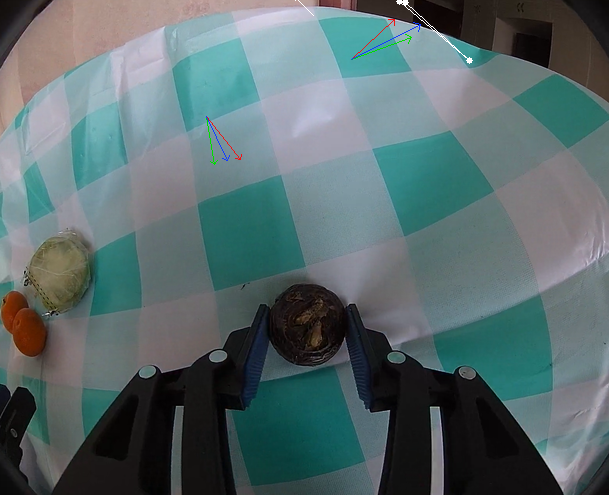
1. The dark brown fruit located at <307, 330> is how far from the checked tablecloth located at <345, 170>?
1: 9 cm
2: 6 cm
1
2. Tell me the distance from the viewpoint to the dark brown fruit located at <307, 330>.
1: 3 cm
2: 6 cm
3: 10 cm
3
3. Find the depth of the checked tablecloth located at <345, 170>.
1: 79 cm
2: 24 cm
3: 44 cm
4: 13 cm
4
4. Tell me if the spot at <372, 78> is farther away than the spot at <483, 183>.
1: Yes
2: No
1
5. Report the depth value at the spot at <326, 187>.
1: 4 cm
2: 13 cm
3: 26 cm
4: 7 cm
2
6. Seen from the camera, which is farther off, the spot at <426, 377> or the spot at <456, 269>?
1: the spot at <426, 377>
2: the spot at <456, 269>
2
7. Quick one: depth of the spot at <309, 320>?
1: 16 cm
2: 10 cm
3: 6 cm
2
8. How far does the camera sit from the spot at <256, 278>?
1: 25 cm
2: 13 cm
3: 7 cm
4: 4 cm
2
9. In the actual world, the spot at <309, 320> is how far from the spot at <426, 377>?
6 cm.
